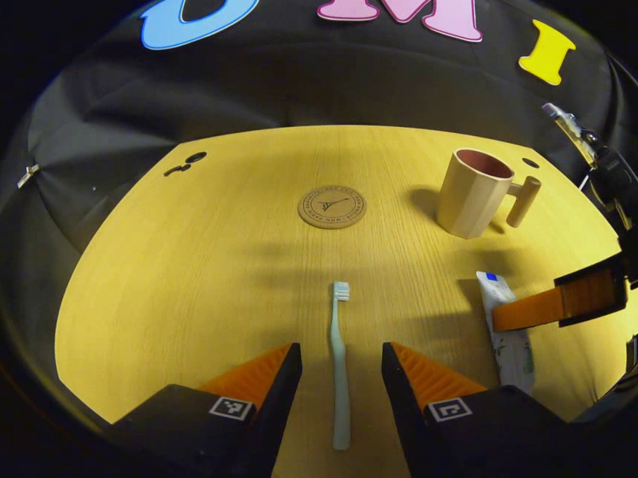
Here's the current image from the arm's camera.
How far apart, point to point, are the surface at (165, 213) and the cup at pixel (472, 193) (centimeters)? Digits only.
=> 44.7
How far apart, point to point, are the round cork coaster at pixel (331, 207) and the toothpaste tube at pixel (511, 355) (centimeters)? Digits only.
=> 30.1
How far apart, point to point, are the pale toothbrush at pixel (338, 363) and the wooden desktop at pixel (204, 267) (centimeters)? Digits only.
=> 19.4
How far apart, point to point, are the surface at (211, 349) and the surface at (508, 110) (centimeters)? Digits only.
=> 84.0
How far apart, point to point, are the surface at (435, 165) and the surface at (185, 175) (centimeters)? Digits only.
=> 51.7
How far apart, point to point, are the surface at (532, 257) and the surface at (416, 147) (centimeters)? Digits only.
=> 37.2
